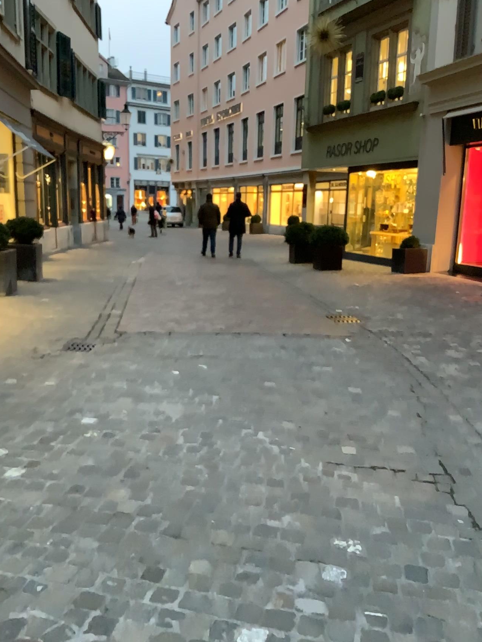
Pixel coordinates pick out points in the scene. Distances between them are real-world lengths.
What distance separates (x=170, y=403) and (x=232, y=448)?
2.63 feet

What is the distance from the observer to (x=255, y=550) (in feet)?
7.58

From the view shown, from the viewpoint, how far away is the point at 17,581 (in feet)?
6.75

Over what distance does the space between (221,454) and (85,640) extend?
1.46 metres

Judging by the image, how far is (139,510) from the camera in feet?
8.41

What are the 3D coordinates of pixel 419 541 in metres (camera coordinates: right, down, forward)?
(0.71, 0.89, 2.43)

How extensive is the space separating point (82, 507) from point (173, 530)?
433mm

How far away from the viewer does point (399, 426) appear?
12.3 feet

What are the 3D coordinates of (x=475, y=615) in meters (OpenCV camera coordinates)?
(0.78, 0.98, 2.02)

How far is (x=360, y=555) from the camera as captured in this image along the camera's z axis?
7.56 feet

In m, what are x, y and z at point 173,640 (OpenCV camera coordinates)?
(-0.20, 0.96, 1.81)

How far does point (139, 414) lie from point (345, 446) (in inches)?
49.6

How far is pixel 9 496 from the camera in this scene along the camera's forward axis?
2.68 meters

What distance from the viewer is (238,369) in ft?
15.6

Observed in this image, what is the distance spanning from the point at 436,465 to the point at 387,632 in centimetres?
142

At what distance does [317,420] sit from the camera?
3.76 m

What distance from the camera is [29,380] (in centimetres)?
440
